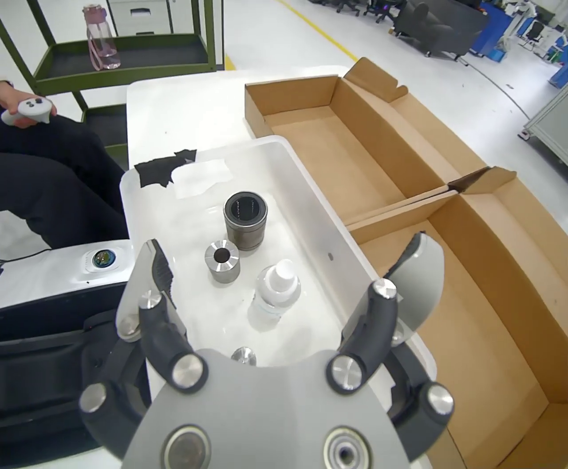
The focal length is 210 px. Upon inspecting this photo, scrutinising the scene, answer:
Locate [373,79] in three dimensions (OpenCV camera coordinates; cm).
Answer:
(22.2, -33.4, 46.3)

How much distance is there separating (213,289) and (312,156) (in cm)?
28.6

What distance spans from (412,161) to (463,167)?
0.679 feet

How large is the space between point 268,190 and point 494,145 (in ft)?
7.64

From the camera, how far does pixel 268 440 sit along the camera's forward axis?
45 millimetres

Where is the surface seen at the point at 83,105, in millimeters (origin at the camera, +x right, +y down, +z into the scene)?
(-983, -616, 1020)

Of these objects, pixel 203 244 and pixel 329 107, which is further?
pixel 329 107

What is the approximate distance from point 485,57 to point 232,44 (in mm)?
4007

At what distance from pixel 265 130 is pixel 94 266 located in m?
0.49

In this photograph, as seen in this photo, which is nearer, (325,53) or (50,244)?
(50,244)

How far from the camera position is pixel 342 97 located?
44.1cm

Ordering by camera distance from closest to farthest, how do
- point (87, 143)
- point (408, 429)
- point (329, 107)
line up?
point (408, 429) < point (329, 107) < point (87, 143)

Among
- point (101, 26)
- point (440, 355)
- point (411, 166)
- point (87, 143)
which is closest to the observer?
point (440, 355)

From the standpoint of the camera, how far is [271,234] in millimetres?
312

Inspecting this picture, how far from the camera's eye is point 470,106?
1.92 m

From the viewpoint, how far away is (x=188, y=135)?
39.8 cm

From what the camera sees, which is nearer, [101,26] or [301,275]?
[301,275]

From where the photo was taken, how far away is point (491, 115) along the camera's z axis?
189.7 centimetres

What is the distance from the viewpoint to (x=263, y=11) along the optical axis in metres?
2.54

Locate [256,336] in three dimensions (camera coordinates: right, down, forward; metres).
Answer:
(-0.024, 0.130, 0.247)

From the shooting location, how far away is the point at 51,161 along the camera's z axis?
476 millimetres

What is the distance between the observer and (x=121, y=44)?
890mm

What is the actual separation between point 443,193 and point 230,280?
32.7 centimetres
